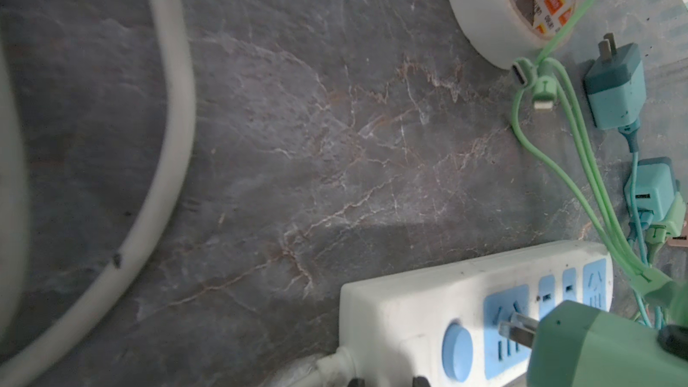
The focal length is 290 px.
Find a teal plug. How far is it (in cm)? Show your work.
Pixel: (614, 81)
Edges: (584, 84), (644, 77)
Apparent size = √((644 - 584)² + (84 - 77)²) = 60 px
Actual size ≈ 4.4 cm
Distance from the camera = focal length × actual size / apparent size = 290 × 4.4 / 60 = 21.3 cm
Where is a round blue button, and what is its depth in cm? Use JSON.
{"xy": [456, 350], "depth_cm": 10.7}
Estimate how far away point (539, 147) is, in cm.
19.0
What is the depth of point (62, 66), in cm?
7.1
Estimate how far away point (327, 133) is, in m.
0.11
